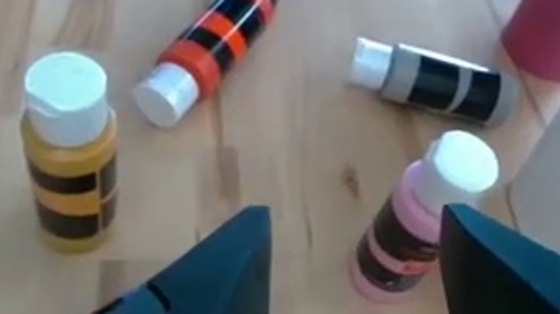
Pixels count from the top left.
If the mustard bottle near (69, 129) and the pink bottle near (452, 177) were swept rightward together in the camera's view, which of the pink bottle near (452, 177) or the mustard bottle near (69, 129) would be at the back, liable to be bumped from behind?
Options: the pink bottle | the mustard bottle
the mustard bottle
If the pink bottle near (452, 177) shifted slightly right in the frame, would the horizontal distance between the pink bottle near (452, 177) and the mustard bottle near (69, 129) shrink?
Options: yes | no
no
